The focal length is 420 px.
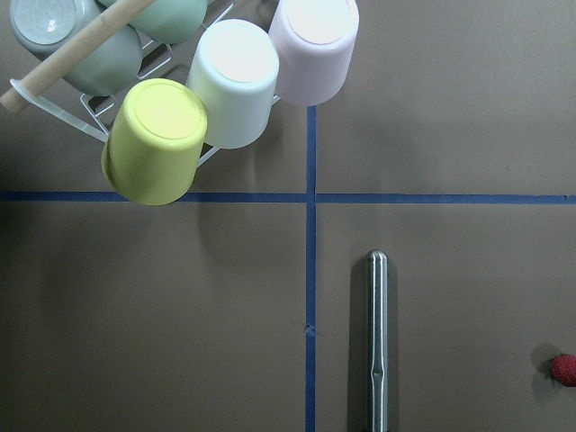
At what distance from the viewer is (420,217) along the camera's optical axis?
1.419 ft

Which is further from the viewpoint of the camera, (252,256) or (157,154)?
(252,256)

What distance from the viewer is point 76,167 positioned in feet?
1.426

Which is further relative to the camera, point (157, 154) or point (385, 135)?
point (385, 135)

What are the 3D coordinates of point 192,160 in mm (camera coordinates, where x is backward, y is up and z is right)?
(-310, 43, -71)

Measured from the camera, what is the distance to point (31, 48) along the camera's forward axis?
28.6 centimetres

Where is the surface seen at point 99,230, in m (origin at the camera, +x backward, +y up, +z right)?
(-0.431, -0.013, -0.194)

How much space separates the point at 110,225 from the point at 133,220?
0.080ft

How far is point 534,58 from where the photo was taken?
443 mm

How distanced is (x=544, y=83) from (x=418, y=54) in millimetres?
137

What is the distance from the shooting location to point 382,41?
444mm

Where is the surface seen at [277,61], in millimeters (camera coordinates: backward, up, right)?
(-295, 110, -8)

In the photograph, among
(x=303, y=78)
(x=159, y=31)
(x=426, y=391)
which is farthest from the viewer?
(x=426, y=391)

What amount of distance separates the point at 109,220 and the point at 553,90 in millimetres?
484

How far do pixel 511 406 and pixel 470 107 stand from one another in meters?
0.309

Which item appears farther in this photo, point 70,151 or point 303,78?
point 70,151

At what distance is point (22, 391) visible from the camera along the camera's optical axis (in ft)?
1.378

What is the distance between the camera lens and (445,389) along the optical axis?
0.422 m

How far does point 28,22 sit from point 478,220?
42.3 centimetres

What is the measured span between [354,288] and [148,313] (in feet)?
0.690

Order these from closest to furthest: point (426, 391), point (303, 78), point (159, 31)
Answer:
point (303, 78)
point (159, 31)
point (426, 391)

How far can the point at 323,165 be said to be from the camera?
0.436 m

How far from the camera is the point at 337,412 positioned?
420mm
